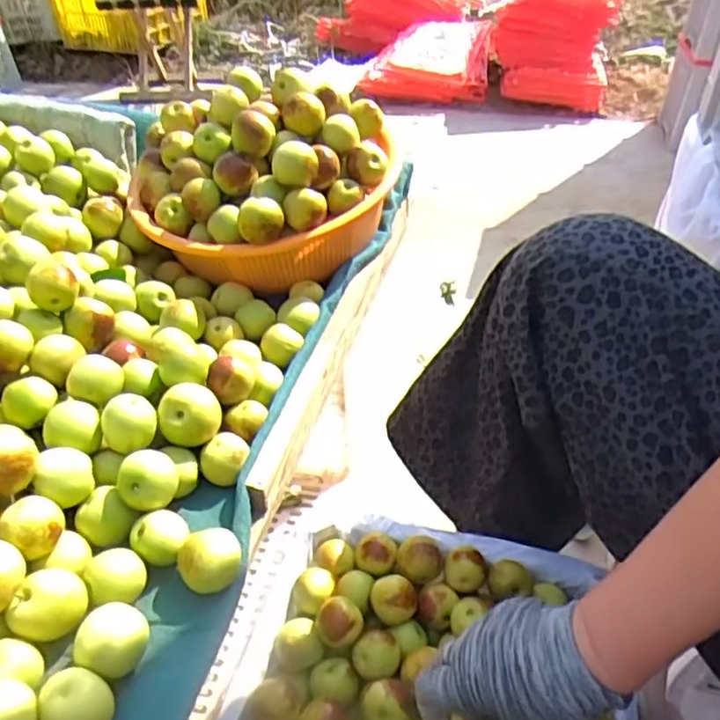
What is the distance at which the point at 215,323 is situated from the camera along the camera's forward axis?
0.557m

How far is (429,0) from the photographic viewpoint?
2.424m

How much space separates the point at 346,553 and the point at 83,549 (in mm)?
238

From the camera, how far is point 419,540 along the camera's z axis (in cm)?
54.9

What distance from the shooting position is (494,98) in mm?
2216

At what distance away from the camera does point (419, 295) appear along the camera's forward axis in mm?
1293

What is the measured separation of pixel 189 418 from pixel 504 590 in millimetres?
286

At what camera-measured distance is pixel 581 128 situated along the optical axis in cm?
203.5

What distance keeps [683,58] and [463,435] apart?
1.649m

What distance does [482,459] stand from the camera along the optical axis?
1.938ft

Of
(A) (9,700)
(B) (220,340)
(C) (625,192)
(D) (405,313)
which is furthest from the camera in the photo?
(C) (625,192)

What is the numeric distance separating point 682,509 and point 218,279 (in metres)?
0.433

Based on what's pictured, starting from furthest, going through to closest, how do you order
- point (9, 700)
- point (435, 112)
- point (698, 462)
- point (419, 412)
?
point (435, 112) → point (419, 412) → point (698, 462) → point (9, 700)

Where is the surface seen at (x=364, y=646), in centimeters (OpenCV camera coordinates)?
(0.4, 21.9, 49.7)

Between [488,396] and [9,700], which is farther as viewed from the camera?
[488,396]

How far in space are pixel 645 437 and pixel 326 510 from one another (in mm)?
527

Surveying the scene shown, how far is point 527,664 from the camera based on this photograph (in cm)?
37.6

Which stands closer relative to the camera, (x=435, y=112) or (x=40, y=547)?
(x=40, y=547)

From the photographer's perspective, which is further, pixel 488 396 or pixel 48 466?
pixel 488 396

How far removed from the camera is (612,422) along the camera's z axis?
1.452ft

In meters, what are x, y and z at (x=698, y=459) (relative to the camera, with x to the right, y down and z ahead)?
(0.218, 0.064, 0.420)

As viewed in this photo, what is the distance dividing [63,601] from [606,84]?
2321 mm

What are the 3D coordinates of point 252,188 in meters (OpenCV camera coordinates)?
(-0.094, -0.149, 0.566)
